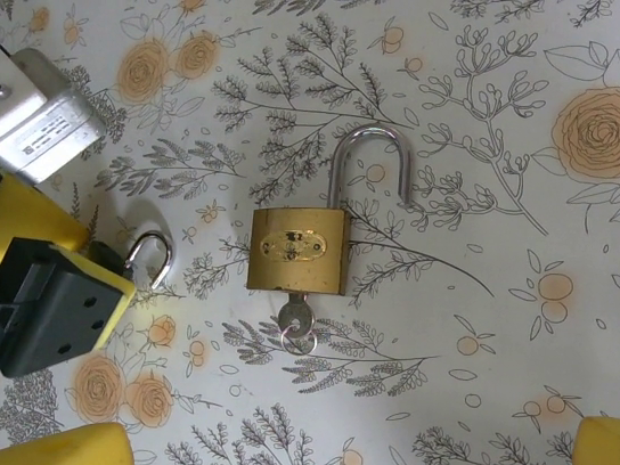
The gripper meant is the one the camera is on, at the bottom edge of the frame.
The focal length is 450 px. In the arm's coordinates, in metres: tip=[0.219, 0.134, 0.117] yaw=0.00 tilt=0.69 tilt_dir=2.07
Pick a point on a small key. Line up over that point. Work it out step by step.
Small key: at (296, 320)
Spot straight below the gripper: (441, 391)
Gap right in the picture ≈ -0.066 m
Gap up in the picture ≈ 0.032 m
Picture right, in the arm's axes = (cos(yaw), sin(yaw)) = (cos(0.00), sin(0.00)) = (1.000, 0.000)
Picture up, in the arm's axes = (-sin(yaw), cos(yaw)) = (0.000, 1.000)
Move = gap right · picture right + gap up · picture up = -0.066 · (1.000, 0.000) + 0.032 · (0.000, 1.000) = (-0.066, 0.032) m
New position = tip + move = (0.219, 0.134) + (-0.066, 0.032) = (0.153, 0.166) m
Distance to move = √((-0.066)² + 0.032²) = 0.073 m
Lined up to begin with (within 0.02 m)? 0.073 ≥ 0.02, so no
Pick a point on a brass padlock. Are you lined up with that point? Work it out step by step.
Brass padlock: at (300, 252)
Spot straight below the gripper: (441, 391)
Gap right in the picture ≈ -0.058 m
Gap up in the picture ≈ 0.062 m
Picture right, in the arm's axes = (cos(yaw), sin(yaw)) = (cos(0.00), sin(0.00)) = (1.000, 0.000)
Picture up, in the arm's axes = (-sin(yaw), cos(yaw)) = (0.000, 1.000)
Move = gap right · picture right + gap up · picture up = -0.058 · (1.000, 0.000) + 0.062 · (0.000, 1.000) = (-0.058, 0.062) m
New position = tip + move = (0.219, 0.134) + (-0.058, 0.062) = (0.161, 0.196) m
Distance to move = √((-0.058)² + 0.062²) = 0.085 m
Lined up (within 0.02 m)? 0.085 ≥ 0.02, so no
